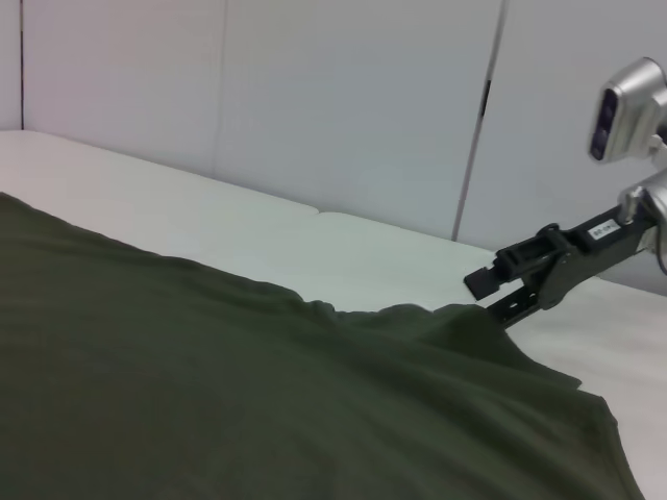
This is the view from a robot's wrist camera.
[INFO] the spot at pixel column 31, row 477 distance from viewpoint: 29.7cm
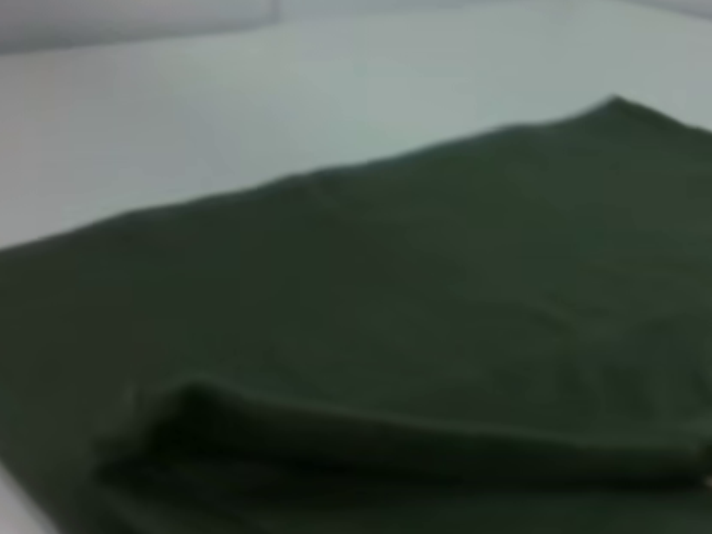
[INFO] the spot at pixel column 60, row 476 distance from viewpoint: 32.9cm
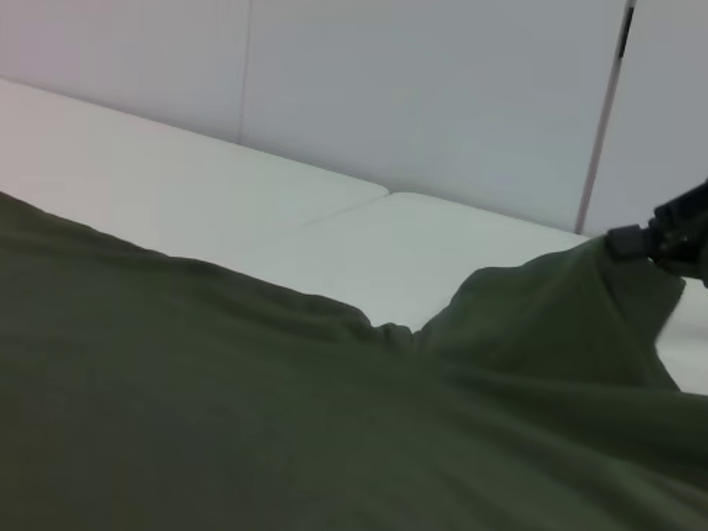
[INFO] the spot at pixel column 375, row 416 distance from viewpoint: 43.2cm
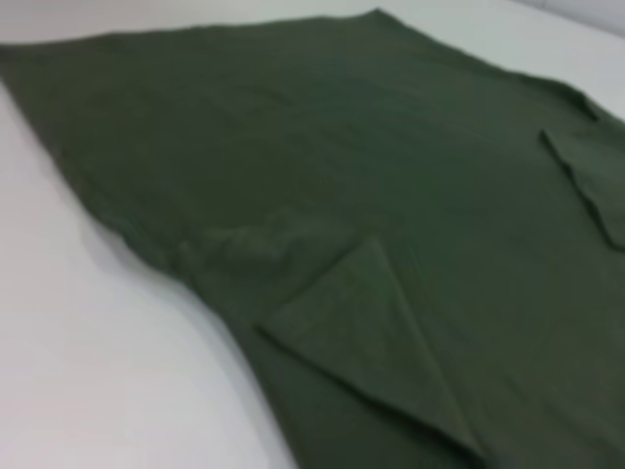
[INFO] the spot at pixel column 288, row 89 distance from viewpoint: 58.2cm
